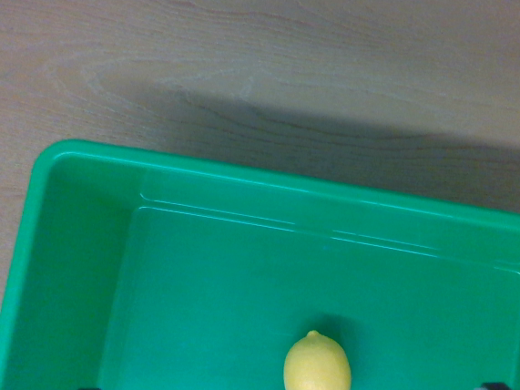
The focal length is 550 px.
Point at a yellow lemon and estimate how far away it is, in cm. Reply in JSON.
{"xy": [316, 368], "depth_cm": 42.5}
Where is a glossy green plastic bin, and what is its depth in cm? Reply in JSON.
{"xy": [170, 275], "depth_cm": 48.1}
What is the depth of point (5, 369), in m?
0.355
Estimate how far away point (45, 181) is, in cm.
36.3
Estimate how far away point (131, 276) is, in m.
0.481
